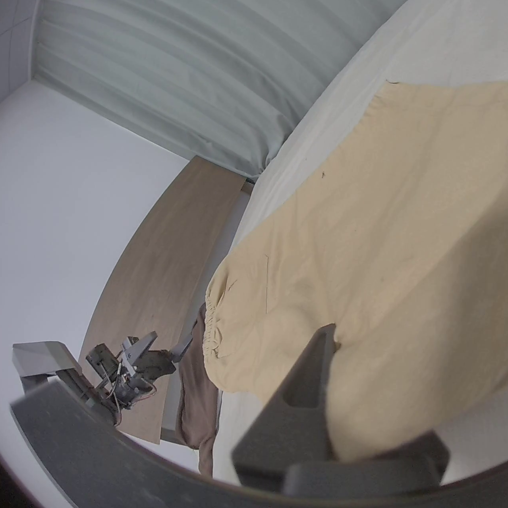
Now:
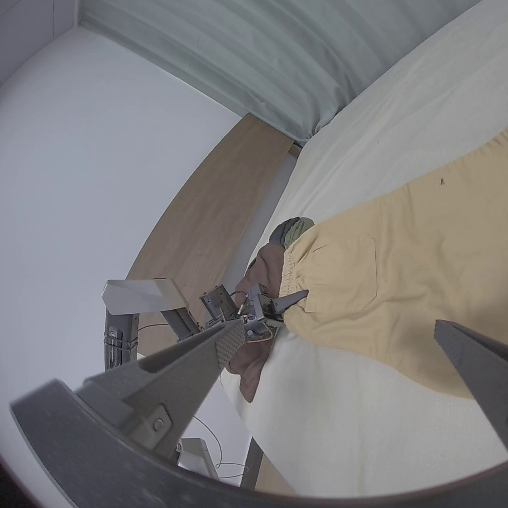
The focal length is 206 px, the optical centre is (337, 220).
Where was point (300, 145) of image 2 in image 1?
[252, 181]
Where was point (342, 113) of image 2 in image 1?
[288, 141]
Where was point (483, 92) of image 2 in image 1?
[411, 62]
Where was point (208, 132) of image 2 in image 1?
[154, 181]
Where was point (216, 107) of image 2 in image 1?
[162, 153]
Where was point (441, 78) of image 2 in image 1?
[368, 71]
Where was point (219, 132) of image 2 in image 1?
[166, 179]
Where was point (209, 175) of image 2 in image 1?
[156, 226]
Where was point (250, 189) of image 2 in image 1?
[201, 236]
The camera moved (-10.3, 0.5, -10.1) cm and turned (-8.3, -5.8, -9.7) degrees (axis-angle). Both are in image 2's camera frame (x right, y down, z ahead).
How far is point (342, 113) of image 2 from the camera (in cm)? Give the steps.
Same point in image 1: (288, 141)
Lens distortion: too large to triangulate
Depth by eye ≈ 107.8 cm
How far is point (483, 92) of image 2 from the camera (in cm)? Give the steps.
Same point in image 1: (411, 62)
Lens distortion: too large to triangulate
Depth by eye ≈ 29.0 cm
